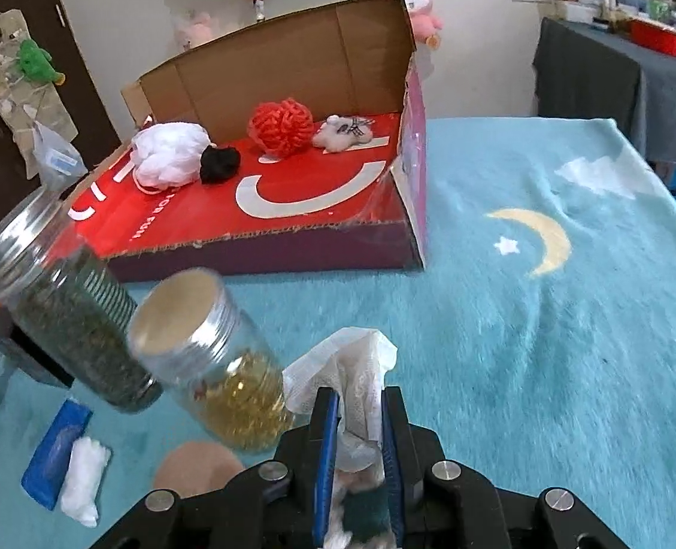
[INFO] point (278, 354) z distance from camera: 191mm
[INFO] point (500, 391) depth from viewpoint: 143mm
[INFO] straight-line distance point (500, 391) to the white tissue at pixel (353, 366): 69mm
